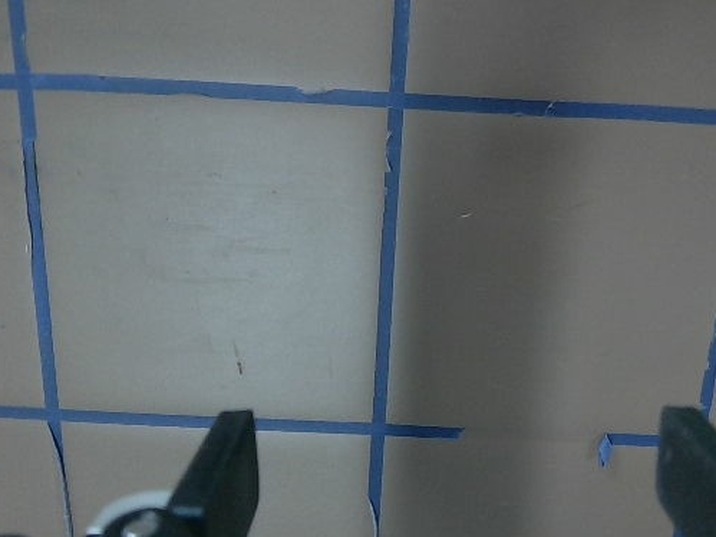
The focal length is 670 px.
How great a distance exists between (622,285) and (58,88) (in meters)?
0.395

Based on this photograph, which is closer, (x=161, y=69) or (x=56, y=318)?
(x=161, y=69)

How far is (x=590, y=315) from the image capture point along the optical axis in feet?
1.516

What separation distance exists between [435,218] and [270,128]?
0.123 metres

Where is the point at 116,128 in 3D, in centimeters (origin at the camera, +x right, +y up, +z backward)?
(-15.5, 9.0, -44.5)

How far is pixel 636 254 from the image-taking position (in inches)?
17.64

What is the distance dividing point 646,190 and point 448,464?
244 mm

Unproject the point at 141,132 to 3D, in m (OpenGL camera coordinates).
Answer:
(-0.140, 0.088, -0.445)

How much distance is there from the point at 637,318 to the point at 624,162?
4.36 inches

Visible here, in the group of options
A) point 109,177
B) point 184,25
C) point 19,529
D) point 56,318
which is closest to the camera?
point 184,25

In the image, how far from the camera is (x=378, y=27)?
418mm

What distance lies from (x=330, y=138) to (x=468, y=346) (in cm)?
17.4

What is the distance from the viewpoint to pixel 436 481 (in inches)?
19.94

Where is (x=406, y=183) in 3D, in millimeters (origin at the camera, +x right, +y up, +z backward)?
(32, 57, -444)

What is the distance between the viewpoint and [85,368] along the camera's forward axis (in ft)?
1.627

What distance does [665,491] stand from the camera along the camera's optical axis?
0.450 ft

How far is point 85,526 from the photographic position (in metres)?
0.535

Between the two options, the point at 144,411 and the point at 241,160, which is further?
the point at 144,411

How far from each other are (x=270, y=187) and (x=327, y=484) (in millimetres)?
229

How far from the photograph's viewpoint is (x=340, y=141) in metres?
0.438

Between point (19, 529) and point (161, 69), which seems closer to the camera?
point (161, 69)

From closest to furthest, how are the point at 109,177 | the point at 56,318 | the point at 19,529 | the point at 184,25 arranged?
the point at 184,25, the point at 109,177, the point at 56,318, the point at 19,529

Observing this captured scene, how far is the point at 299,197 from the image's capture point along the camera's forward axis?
1.475ft
